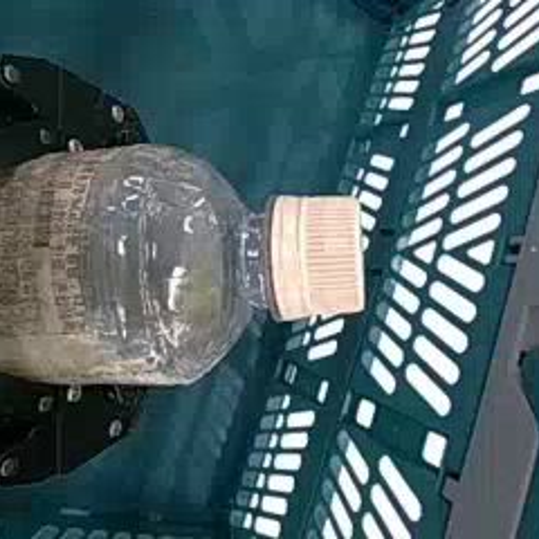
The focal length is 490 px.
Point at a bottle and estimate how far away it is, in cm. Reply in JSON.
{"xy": [108, 263], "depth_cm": 12.0}
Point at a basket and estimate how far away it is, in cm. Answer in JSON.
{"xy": [398, 421], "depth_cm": 22.4}
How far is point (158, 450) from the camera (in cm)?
32.4
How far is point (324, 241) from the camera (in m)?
0.13
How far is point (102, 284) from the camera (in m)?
0.12
